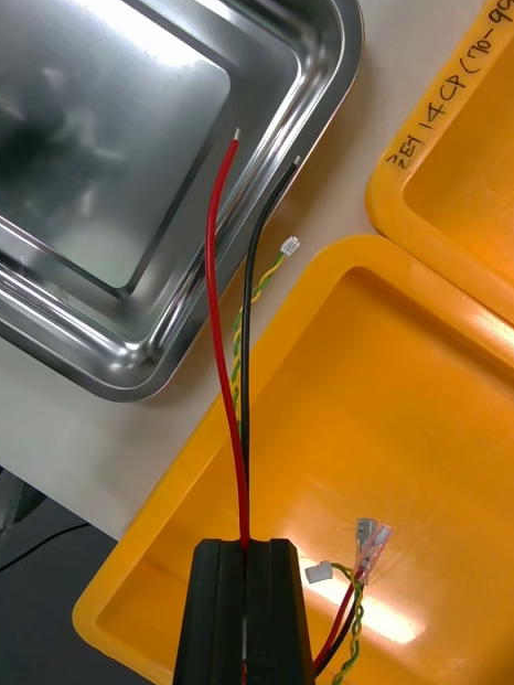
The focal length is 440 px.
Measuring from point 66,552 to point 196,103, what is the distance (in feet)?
4.088

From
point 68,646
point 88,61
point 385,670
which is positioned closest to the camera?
point 88,61

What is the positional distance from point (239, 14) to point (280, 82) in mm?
40

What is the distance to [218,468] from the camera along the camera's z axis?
1.008ft

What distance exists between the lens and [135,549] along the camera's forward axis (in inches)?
10.00

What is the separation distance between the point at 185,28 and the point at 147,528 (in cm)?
28.2

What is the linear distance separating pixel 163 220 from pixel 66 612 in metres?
1.360

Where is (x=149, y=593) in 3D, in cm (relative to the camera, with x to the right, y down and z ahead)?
(-7.9, 18.5, 31.6)

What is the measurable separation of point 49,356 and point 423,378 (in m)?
0.233

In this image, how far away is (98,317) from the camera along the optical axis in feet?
0.938

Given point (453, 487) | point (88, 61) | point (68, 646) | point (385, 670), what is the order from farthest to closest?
point (68, 646), point (385, 670), point (453, 487), point (88, 61)

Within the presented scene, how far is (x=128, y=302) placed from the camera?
28.2 cm

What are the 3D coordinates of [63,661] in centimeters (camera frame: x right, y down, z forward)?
(-57.5, 94.8, 127.0)

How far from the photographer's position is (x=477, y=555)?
306 mm

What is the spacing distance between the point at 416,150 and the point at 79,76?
0.642 feet

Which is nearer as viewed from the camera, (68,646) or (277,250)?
(277,250)

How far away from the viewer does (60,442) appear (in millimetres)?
316

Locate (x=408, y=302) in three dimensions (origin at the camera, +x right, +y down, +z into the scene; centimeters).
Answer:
(7.2, -1.9, 20.7)

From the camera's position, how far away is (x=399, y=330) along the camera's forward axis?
0.269 meters

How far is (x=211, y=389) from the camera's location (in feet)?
0.964

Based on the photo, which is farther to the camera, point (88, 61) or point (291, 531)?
point (291, 531)

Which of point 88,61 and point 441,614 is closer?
point 88,61

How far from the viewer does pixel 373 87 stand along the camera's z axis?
0.773 feet
